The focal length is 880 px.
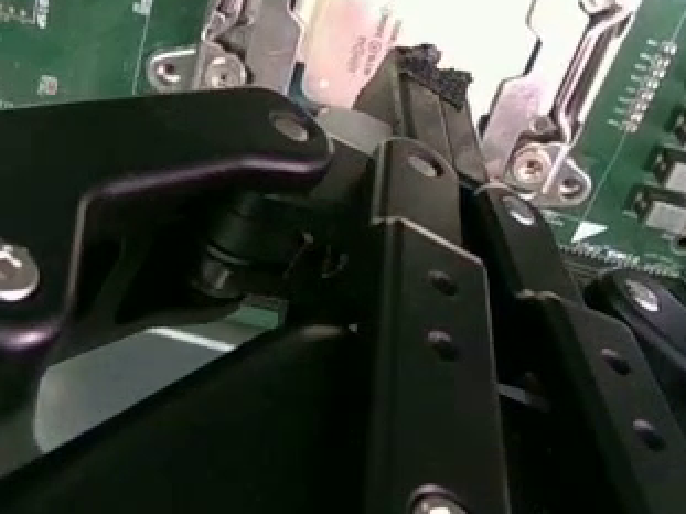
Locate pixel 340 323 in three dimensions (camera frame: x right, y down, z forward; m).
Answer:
(0.000, 0.007, 0.095)

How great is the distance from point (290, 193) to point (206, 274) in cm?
1.5

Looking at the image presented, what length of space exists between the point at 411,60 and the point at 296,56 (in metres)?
0.03

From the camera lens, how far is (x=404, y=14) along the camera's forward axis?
0.559ft

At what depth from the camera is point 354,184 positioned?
0.12m

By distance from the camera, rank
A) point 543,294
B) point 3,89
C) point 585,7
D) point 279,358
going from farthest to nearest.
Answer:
point 3,89 → point 585,7 → point 543,294 → point 279,358

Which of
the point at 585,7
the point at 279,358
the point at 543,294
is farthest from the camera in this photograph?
the point at 585,7

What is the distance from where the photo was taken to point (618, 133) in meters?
0.19

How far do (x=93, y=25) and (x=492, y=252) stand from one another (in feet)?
0.36

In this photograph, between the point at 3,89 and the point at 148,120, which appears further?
the point at 3,89

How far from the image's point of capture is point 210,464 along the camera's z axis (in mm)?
71

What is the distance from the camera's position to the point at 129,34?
0.603ft

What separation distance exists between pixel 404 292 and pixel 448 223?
24 mm

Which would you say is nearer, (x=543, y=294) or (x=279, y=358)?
(x=279, y=358)

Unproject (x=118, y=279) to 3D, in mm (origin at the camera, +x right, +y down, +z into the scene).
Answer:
(-25, 2, 99)

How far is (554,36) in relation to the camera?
0.17 metres

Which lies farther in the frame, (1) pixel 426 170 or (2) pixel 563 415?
(1) pixel 426 170

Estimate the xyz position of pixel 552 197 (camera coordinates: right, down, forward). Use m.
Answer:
(0.048, -0.014, 0.200)

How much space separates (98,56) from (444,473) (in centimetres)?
14.5

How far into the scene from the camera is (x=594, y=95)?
18.4 cm

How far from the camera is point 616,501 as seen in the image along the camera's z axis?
7.8 cm

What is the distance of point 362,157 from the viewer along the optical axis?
125mm
